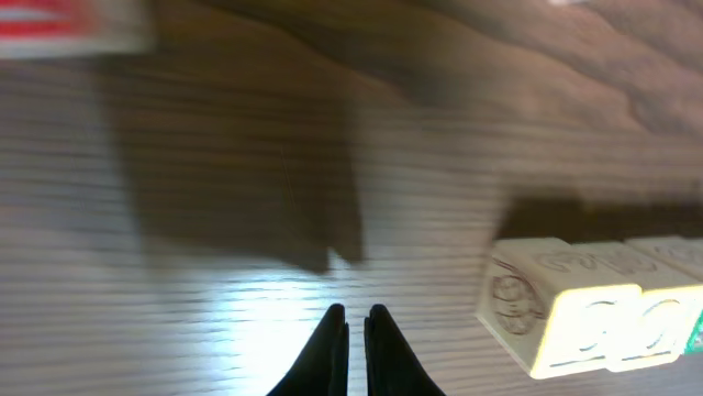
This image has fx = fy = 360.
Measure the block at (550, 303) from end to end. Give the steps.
True size ≈ 4.0 cm
Edges: (521, 364), (577, 250)
Size in the image = sqrt((577 - 521)^2 + (364 - 250)^2) = 127 px
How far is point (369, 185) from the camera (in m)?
0.101
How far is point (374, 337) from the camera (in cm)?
7.7
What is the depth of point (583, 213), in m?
0.126
